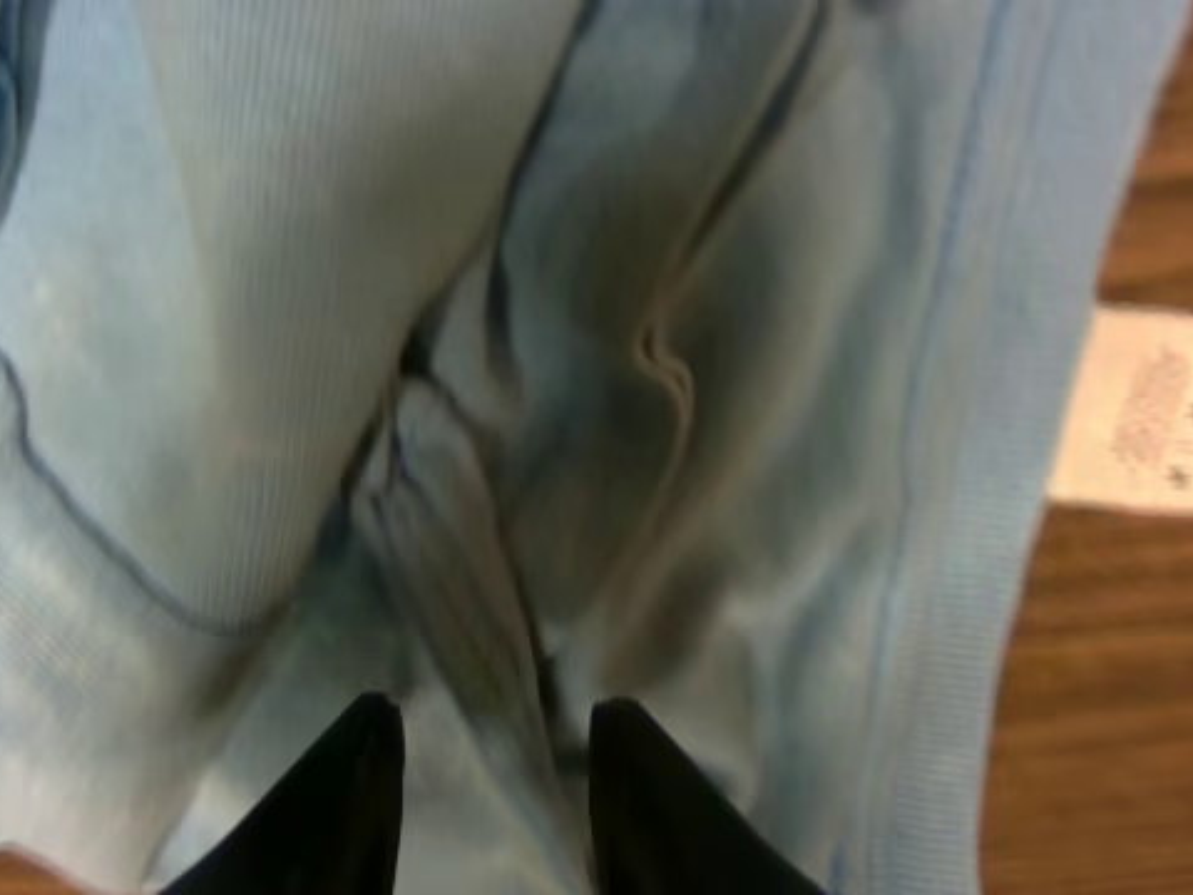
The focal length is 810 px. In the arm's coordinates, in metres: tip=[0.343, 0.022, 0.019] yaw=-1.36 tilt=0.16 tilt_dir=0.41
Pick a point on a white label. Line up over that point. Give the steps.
White label: pixel (1176, 364)
Spot straight below the gripper: (496, 654)
Offset right in the image ≈ 0.089 m
Offset up in the image ≈ 0.042 m
Image right, in the arm's axes = (cos(yaw), sin(yaw)) = (cos(-1.36), sin(-1.36)) = (0.209, -0.978)
Image up, in the arm's axes = (-sin(yaw), cos(yaw)) = (0.978, 0.209)
Move = offset right × image right + offset up × image up = 0.089 × (0.209, -0.978) + 0.042 × (0.978, 0.209) = (0.060, -0.078) m
Goal = tip + move = (0.343, 0.022) + (0.060, -0.078) = (0.403, -0.056) m
Distance to move = √(0.060² + (-0.078)²) = 0.098 m
Lined up before the move (within 0.02 m)? 0.098 ≥ 0.02, so no
